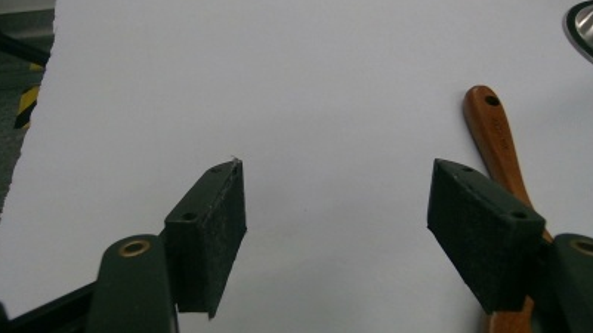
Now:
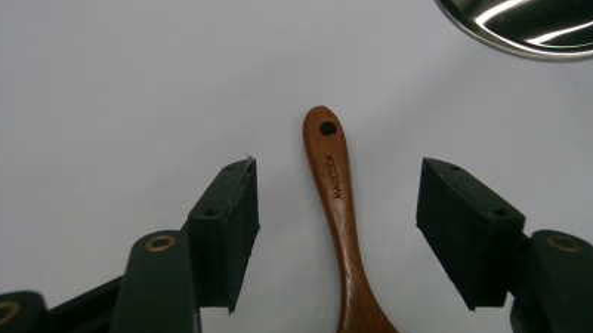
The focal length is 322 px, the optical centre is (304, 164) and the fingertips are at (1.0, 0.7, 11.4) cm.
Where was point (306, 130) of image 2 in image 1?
[472, 99]
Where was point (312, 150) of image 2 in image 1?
[480, 113]
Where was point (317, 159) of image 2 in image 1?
[483, 119]
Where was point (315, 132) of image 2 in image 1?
[482, 101]
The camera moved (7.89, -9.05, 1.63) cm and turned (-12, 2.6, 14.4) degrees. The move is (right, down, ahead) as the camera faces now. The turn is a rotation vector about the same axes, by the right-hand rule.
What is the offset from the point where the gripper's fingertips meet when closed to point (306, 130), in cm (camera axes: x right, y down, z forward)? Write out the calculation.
Same point in image 1: (472, 99)
Lens distortion: small
Without the rotation = (472, 99) rotated by (12, -2.6, -14.4) degrees = (435, -14)
Shift in y = -14 - 130 = -144 px
Pixels from centre = -14 - 164 = -178 px
Depth = (focal length * move down - pixels from centre * move ahead) / shift = (322 * (-9.05) - (-178) * 1.63) / (-144) = (-2914.1 - (-290.14)) / (-144) = -2623.96 / (-144) = 18.2 cm
Right of the camera = (x - centre x) * depth / focal length = (306 - 304) * 18.2 / 322 = 0.1 cm
Down from the camera = (y - centre y) * depth / focal length = (130 - 164) * 18.2 / 322 = -1.9 cm
Offset = (right, down, depth) - fingertips = (0.1, -1.9, 18.2) - (1.0, 0.7, 11.4) = (-0.9, -2.6, 6.8) cm
Would the fingertips close on that exact spot? no
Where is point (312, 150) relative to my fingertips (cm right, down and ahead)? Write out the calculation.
Same point in image 1: (480, 113)
Lens distortion: small
Without the rotation = (480, 113) rotated by (12, -2.6, -14.4) degrees = (446, -1)
Shift in y = -1 - 150 = -151 px
Pixels from centre = -1 - 164 = -165 px
Depth = (focal length * move down - pixels from centre * move ahead) / shift = (322 * (-9.05) - (-165) * 1.63) / (-151) = (-2914.1 - (-268.95)) / (-151) = -2645.15 / (-151) = 17.5 cm
Right of the camera = (x - centre x) * depth / focal length = (312 - 304) * 17.5 / 322 = 0.4 cm
Down from the camera = (y - centre y) * depth / focal length = (150 - 164) * 17.5 / 322 = -0.8 cm
Offset = (right, down, depth) - fingertips = (0.4, -0.8, 17.5) - (1.0, 0.7, 11.4) = (-0.6, -1.5, 6.1) cm
Would the fingertips close on that exact spot? no
